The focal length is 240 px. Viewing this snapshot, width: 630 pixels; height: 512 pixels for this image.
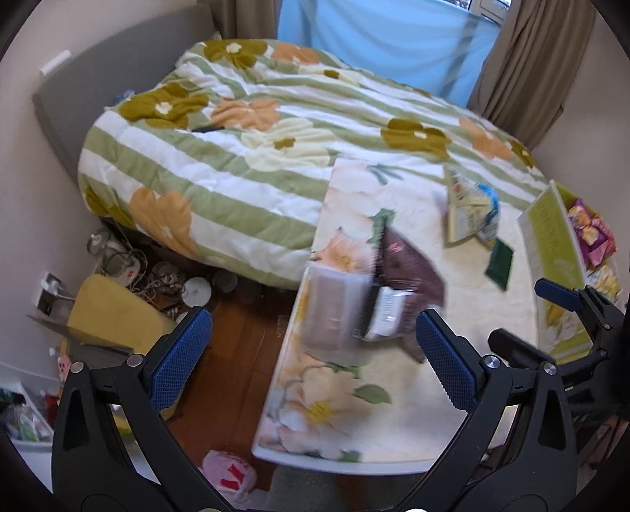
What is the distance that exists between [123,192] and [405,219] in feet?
2.573

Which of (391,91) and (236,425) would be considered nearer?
(236,425)

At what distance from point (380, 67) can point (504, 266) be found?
138.5cm

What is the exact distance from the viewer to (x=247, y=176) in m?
0.641

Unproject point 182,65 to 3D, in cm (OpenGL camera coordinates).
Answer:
(-56.6, 75.7, -70.1)

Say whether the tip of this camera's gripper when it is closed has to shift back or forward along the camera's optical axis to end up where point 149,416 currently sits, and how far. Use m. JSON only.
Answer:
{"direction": "back", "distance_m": 0.090}

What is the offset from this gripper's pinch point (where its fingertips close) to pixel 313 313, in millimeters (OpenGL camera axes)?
(-3, -39, -119)

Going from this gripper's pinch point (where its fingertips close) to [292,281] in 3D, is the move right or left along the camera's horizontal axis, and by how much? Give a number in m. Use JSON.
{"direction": "left", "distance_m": 0.057}

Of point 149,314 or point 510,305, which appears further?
point 149,314

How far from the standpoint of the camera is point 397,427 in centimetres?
20.6

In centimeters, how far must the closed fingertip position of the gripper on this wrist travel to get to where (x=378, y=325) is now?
8.6

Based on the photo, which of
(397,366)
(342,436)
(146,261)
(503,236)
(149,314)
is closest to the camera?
(342,436)

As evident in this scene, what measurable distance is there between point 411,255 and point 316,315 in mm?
115

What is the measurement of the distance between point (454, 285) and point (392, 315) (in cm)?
17.6

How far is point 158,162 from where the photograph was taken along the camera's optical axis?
0.596 m

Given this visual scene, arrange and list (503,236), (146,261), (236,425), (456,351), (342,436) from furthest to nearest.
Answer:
1. (146,261)
2. (236,425)
3. (503,236)
4. (342,436)
5. (456,351)

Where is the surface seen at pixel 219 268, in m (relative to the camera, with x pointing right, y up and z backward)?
(-0.436, -0.115, -1.028)

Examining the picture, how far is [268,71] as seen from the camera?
0.906m

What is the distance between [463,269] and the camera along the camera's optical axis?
1.057 ft

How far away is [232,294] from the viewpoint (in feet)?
3.326

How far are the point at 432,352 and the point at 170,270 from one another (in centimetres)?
111.5

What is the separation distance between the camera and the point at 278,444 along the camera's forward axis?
7.22 inches

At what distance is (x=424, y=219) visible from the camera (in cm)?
36.0

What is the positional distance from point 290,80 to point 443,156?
0.706 metres

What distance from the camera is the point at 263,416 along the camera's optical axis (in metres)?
0.201

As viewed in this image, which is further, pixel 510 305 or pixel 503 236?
pixel 503 236

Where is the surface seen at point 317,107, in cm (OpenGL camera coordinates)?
(0.3, 52.2, -82.9)
